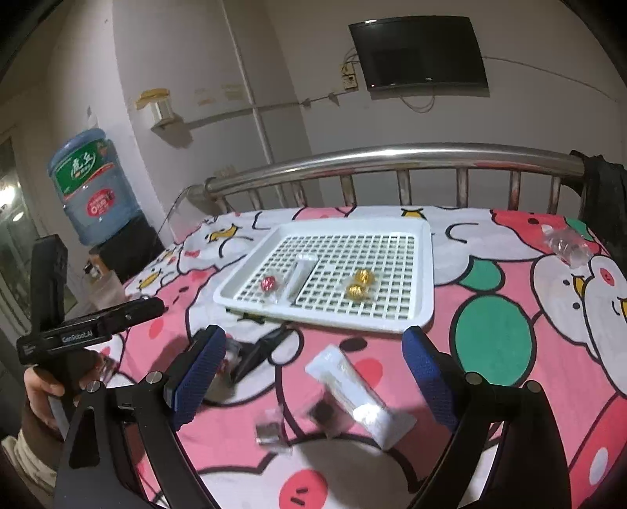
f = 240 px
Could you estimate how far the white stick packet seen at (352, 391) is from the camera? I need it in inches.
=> Around 7.9in.
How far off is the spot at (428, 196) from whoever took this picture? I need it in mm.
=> Around 1411mm.
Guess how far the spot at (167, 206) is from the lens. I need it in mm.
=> Around 679mm.
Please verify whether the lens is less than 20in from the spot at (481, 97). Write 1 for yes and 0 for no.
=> 0
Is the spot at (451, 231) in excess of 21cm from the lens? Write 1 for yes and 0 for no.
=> 1
